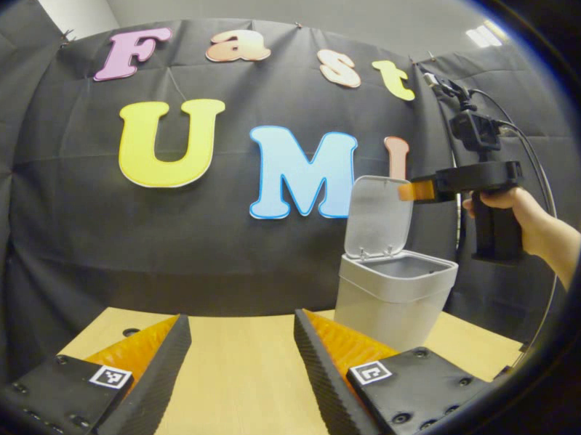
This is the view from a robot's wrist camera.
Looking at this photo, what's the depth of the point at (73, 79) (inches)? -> Maybe 17.6 inches.
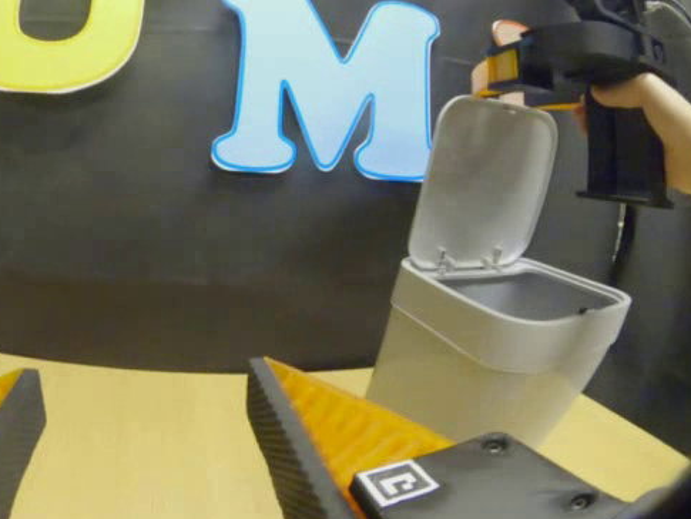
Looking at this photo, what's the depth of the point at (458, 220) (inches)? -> Maybe 21.3 inches.
